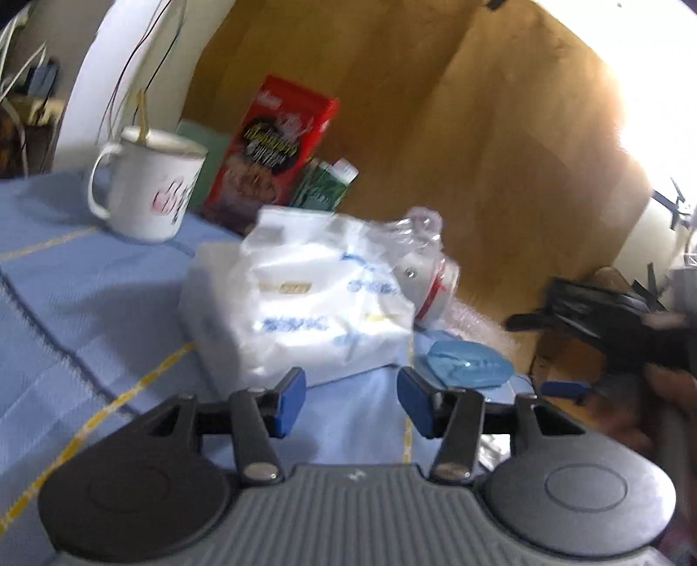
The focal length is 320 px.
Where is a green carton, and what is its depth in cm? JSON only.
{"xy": [325, 184], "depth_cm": 33.4}
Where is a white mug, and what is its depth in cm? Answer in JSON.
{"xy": [146, 186], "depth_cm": 20.3}
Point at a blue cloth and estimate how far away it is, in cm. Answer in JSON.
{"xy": [87, 305], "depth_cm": 14.1}
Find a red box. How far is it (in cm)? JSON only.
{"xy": [271, 152], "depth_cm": 31.1}
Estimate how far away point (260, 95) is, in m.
0.286
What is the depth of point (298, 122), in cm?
30.0
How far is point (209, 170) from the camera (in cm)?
33.8
